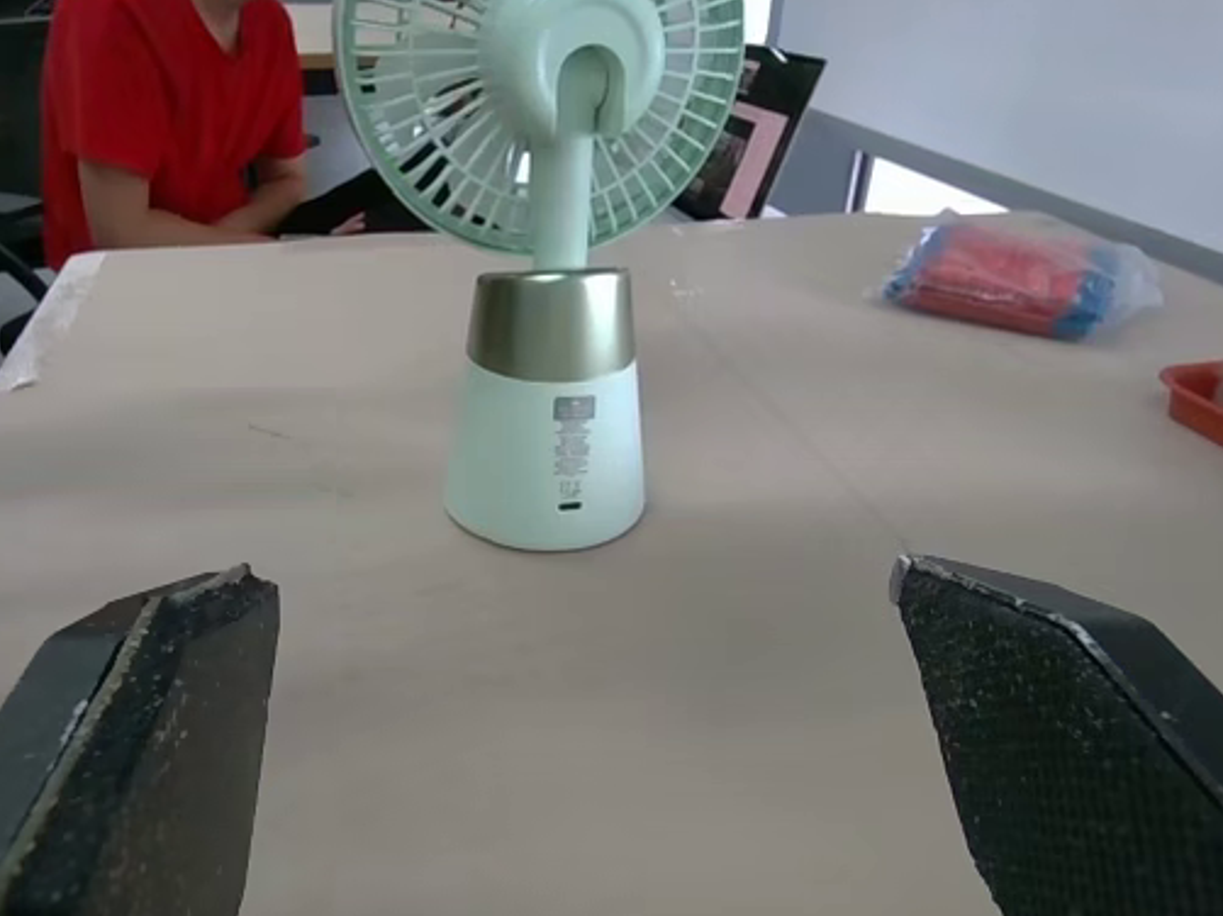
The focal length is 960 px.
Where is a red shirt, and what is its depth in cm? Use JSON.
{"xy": [191, 103], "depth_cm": 109.6}
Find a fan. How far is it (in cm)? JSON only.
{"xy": [546, 213], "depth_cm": 32.3}
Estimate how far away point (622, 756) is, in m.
0.27
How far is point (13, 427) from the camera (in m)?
0.45
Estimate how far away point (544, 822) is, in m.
0.25
